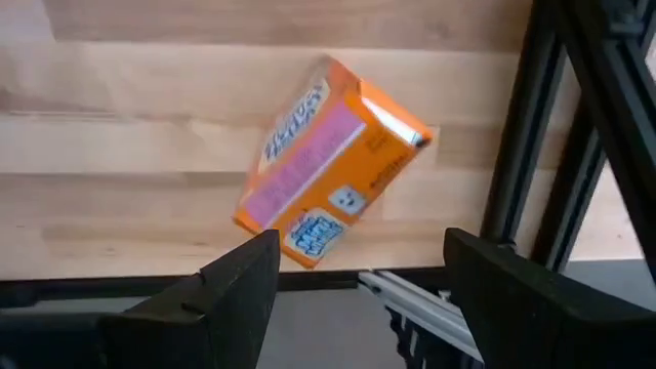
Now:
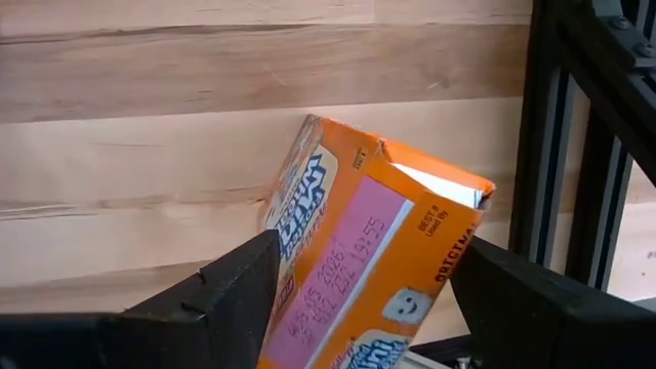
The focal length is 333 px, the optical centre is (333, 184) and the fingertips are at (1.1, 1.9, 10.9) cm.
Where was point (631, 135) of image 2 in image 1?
[596, 103]
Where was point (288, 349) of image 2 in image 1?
[261, 207]
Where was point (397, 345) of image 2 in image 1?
[334, 226]
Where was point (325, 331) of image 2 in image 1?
[287, 200]
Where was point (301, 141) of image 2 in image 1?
[312, 75]
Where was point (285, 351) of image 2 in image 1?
[258, 208]
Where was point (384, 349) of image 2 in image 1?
[325, 225]
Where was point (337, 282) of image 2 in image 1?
[304, 169]
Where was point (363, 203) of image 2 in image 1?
[336, 120]
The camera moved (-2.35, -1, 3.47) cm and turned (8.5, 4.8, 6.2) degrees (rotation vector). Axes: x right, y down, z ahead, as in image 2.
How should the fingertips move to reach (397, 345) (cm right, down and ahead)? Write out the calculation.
Match in image 1: (334, 226)
Lens distortion: small
With the camera's turn undone = (334, 226) rotated by (-8.5, -4.8, -6.2) degrees = (313, 279)
Disparity in x = 313 - 397 = -84 px
Pixels from centre = 313 - 333 = -20 px
Depth = (focal length * move right - pixels from centre * move ahead) / disparity = (333 * (-2.35) - (-20) * 3.47) / (-84) = (-782.55 - (-69.4)) / (-84) = -713.15 / (-84) = 8.5 cm
Right of the camera = (x - centre x) * depth / focal length = (397 - 333) * 8.5 / 333 = 1.6 cm
Down from the camera = (y - centre y) * depth / focal length = (345 - 184) * 8.5 / 333 = 4.1 cm
From the fingertips = (right, down, depth) - fingertips = (1.6, 4.1, 8.5) - (1.1, 1.9, 10.9) = (0.5, 2.2, -2.4) cm
Would closing now pinch that exact spot? maybe
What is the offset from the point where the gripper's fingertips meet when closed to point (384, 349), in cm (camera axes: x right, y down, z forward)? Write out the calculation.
Match in image 1: (325, 225)
Lens distortion: small
With the camera's turn undone = (325, 225) rotated by (-8.5, -4.8, -6.2) degrees = (304, 279)
Disparity in x = 304 - 384 = -80 px
Pixels from centre = 304 - 333 = -29 px
Depth = (focal length * move right - pixels from centre * move ahead) / disparity = (333 * (-2.35) - (-29) * 3.47) / (-80) = (-782.55 - (-100.63)) / (-80) = -681.92 / (-80) = 8.5 cm
Right of the camera = (x - centre x) * depth / focal length = (384 - 333) * 8.5 / 333 = 1.3 cm
Down from the camera = (y - centre y) * depth / focal length = (349 - 184) * 8.5 / 333 = 4.2 cm
From the fingertips = (right, down, depth) - fingertips = (1.3, 4.2, 8.5) - (1.1, 1.9, 10.9) = (0.2, 2.3, -2.4) cm
Would closing now pinch that exact spot? maybe
